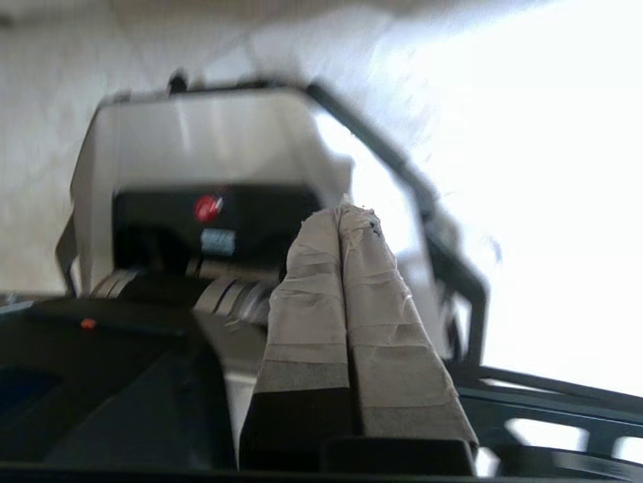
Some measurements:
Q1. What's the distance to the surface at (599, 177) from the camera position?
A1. 58.7 centimetres.

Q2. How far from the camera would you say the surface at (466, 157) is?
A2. 63.1 centimetres.

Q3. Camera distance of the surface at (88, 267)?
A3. 55.3 centimetres.

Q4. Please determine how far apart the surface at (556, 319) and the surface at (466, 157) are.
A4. 29.0 centimetres.

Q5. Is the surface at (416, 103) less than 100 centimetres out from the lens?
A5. Yes.

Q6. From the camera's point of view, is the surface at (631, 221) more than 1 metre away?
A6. No.

